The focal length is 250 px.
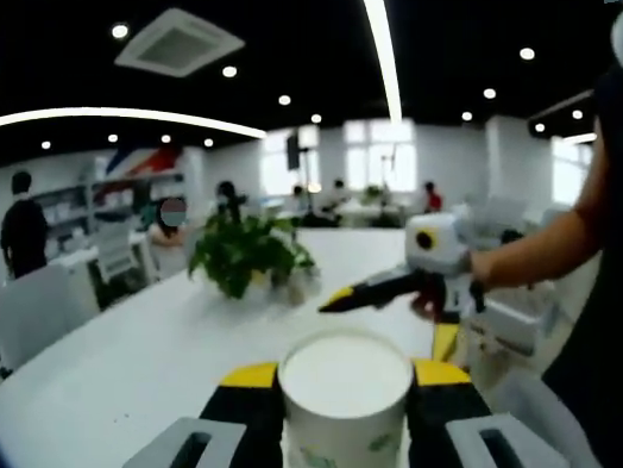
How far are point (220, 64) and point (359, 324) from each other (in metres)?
3.85

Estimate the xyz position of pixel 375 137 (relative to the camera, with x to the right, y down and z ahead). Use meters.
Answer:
(1.384, -2.193, 5.309)

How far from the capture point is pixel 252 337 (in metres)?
0.62

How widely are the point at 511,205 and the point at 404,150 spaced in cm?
330.2

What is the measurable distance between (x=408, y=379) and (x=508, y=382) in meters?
0.32

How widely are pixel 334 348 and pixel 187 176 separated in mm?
6785

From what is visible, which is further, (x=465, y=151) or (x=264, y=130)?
(x=264, y=130)

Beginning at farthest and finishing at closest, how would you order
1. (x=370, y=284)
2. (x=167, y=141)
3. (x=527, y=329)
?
(x=167, y=141), (x=527, y=329), (x=370, y=284)

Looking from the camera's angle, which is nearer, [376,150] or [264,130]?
[376,150]

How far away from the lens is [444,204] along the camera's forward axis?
497.3cm

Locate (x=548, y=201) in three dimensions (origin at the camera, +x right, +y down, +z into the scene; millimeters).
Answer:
(4562, -774, 3291)

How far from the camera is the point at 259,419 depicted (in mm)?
64

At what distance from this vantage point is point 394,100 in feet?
11.87

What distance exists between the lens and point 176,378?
0.45 meters

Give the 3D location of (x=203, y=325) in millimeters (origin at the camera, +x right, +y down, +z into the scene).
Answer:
(-335, 270, 690)

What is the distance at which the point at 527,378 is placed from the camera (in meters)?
0.20

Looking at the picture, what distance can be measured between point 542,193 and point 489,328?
452.2 cm

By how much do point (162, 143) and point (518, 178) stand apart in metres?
7.75

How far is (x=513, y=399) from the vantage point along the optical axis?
211 mm

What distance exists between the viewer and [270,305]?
80.6 cm

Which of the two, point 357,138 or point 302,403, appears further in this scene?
point 357,138

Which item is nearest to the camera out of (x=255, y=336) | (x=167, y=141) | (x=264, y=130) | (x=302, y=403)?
(x=302, y=403)

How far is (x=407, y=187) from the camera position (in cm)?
523.1
